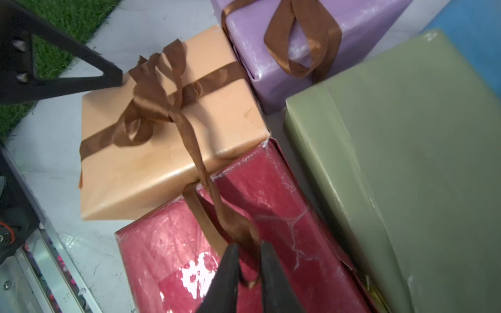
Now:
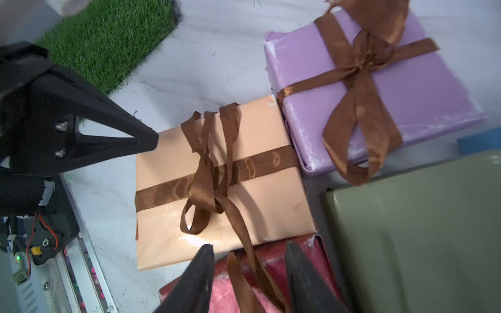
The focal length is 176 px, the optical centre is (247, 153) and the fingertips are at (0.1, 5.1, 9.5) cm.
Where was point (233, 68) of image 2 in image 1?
[186, 27]
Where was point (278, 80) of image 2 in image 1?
[219, 6]
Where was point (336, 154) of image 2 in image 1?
[276, 53]
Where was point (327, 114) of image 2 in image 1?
[267, 22]
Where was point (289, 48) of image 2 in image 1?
out of view
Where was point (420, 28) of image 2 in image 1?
out of view
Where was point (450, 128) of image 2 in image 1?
[383, 10]
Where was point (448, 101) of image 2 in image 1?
out of view
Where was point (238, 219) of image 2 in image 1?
[189, 131]
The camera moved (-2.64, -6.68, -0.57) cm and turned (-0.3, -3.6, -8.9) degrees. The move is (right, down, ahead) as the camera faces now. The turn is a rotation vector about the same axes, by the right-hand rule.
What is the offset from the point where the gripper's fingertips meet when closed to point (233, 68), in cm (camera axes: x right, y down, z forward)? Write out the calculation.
Match in image 1: (186, 27)
Lens distortion: small
With the camera's turn undone = (186, 27) rotated by (0.3, 3.6, 8.9) degrees = (218, 21)
Parallax in y = 21 - 68 = -47 px
Pixels from centre = 21 - 153 = -132 px
Depth = (focal length * move down - pixels from centre * move ahead) / parallax = (176 * (-6.68) - (-132) * (-0.57)) / (-47) = (-1175.68 - 75.24) / (-47) = -1250.92 / (-47) = 26.6 cm
Right of the camera: about -2.1 cm
Down from the camera: about -11.9 cm
Offset = (right, down, depth) - fingertips = (-2.1, -11.9, 26.6) - (0.1, 5.1, 9.5) = (-2.2, -17.0, 17.1) cm
Would closing now pinch that exact spot? no
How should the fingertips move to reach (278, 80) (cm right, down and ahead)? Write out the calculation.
Match in image 1: (219, 6)
Lens distortion: small
With the camera's turn undone = (219, 6) rotated by (0.3, 3.6, 8.9) degrees = (253, 3)
Parallax in y = 3 - 80 = -77 px
Pixels from centre = 3 - 153 = -150 px
Depth = (focal length * move down - pixels from centre * move ahead) / parallax = (176 * (-6.68) - (-150) * (-0.57)) / (-77) = (-1175.68 - 85.5) / (-77) = -1261.18 / (-77) = 16.4 cm
Right of the camera: about 2.9 cm
Down from the camera: about -6.4 cm
Offset = (right, down, depth) - fingertips = (2.9, -6.4, 16.4) - (0.1, 5.1, 9.5) = (2.8, -11.5, 6.9) cm
Would closing now pinch that exact spot? no
